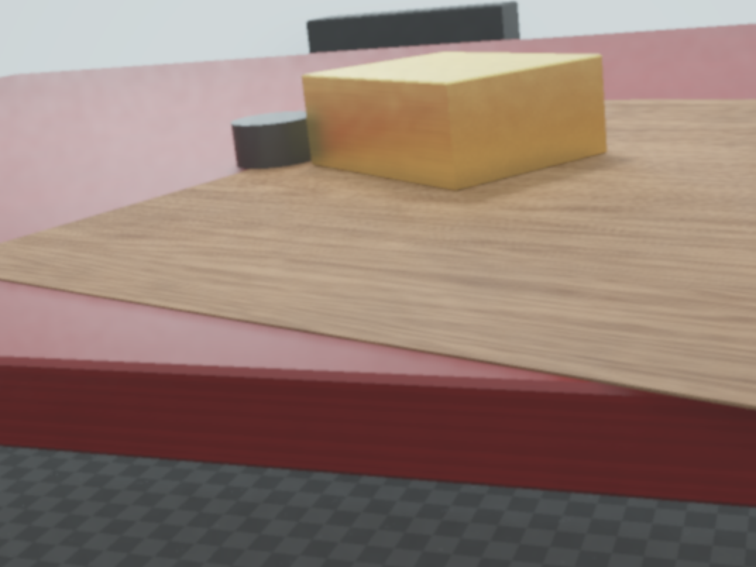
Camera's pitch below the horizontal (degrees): 17 degrees
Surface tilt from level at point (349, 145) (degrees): 90 degrees
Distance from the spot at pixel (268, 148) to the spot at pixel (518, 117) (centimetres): 15 cm
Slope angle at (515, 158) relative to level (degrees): 90 degrees
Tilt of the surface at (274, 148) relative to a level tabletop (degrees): 90 degrees
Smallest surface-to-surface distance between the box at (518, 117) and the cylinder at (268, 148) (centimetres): 1 cm
